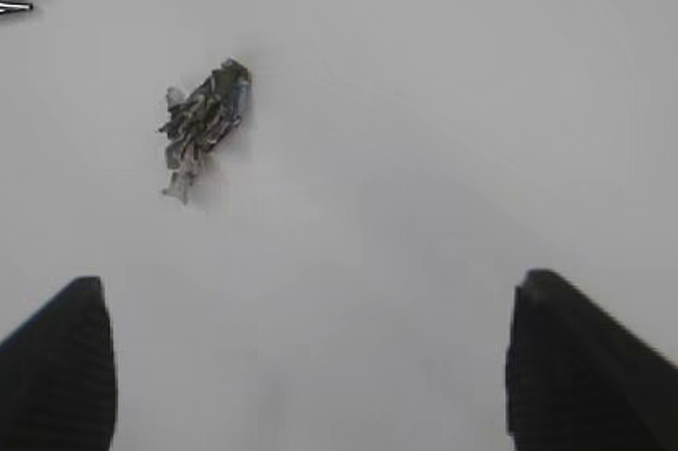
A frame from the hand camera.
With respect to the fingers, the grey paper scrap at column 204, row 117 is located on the left.
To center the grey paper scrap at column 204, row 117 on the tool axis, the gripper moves 3cm to the left and 4cm down.
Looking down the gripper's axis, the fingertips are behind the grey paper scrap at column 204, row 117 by 17cm.
